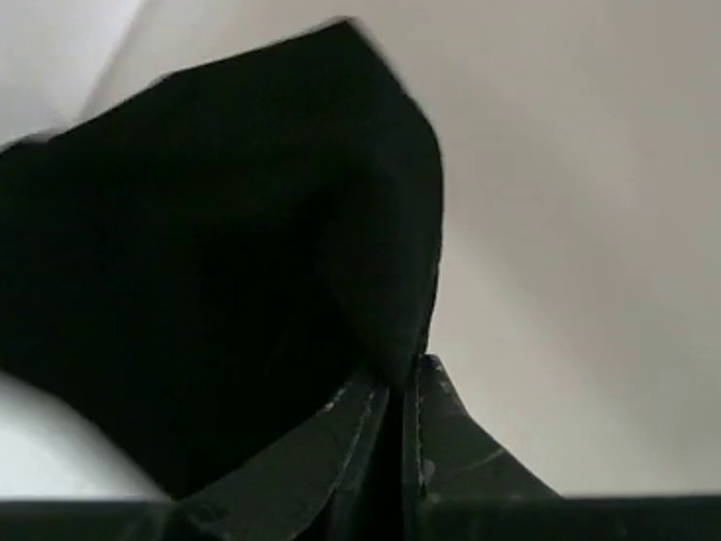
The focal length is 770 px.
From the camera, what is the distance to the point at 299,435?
0.329 feet

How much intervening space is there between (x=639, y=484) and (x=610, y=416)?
6.0cm

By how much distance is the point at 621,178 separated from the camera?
38.1 cm

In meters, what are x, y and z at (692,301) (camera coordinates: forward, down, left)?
(0.396, 0.017, -0.178)

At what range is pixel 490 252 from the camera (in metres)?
0.45

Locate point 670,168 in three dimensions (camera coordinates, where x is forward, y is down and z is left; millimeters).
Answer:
(364, -50, -152)

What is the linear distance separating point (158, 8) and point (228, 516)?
468 mm

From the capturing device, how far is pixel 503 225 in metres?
0.44

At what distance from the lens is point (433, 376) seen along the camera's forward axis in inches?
4.96

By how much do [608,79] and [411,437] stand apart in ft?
1.00

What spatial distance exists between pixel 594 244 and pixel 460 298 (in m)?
0.10

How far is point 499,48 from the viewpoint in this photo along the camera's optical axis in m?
0.38

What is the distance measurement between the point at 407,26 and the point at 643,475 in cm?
31.6

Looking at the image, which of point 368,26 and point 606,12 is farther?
point 368,26

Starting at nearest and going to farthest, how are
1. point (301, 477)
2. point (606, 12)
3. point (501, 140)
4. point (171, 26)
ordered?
point (301, 477) → point (606, 12) → point (501, 140) → point (171, 26)

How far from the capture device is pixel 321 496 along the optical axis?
0.08m

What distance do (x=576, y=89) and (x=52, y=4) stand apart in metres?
0.29

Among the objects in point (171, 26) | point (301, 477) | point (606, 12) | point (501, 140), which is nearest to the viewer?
point (301, 477)

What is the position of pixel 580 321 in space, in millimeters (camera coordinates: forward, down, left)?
(444, 30, -130)

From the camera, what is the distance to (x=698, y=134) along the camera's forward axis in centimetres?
34.8

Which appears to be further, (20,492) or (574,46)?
(20,492)

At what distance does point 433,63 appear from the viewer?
0.41m

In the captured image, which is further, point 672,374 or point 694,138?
point 672,374
